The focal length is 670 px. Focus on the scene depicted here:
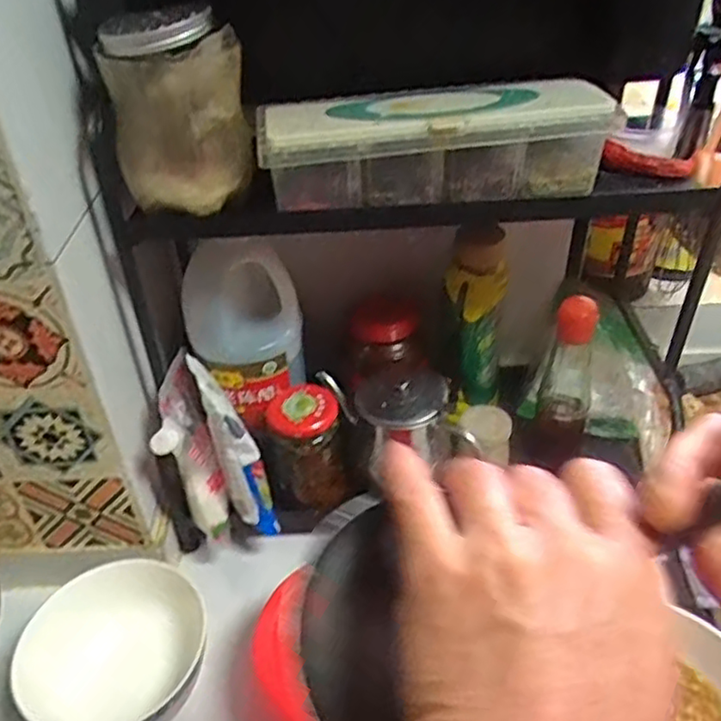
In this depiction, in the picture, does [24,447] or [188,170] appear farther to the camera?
[24,447]

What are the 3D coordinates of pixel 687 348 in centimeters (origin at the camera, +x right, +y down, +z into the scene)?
(44.2, -1.7, 90.7)

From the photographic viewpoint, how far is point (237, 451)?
0.625 m

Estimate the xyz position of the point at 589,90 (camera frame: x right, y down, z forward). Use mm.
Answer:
(182, -215, 534)

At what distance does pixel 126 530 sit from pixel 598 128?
563 millimetres

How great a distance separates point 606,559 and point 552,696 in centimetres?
4.3

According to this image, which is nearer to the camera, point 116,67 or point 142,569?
point 116,67

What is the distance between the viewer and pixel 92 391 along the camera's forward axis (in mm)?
551

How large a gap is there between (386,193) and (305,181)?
0.065 m

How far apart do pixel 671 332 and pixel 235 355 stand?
1.884 ft

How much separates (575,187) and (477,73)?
264mm

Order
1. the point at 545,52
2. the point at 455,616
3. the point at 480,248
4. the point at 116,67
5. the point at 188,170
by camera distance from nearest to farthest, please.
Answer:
the point at 455,616
the point at 116,67
the point at 188,170
the point at 545,52
the point at 480,248

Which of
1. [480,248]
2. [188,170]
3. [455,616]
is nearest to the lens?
[455,616]

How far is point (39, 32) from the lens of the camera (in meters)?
0.489

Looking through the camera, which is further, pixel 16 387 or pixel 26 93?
pixel 16 387

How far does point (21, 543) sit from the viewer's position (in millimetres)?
672

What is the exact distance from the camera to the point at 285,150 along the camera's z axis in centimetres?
49.5

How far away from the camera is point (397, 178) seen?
52.6cm

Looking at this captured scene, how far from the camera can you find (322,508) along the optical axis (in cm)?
70.0

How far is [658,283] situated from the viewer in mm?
933

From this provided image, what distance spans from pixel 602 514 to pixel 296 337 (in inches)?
20.52

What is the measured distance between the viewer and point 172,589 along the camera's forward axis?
61.1cm

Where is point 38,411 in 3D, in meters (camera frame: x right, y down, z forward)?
(-0.271, 0.043, 0.564)
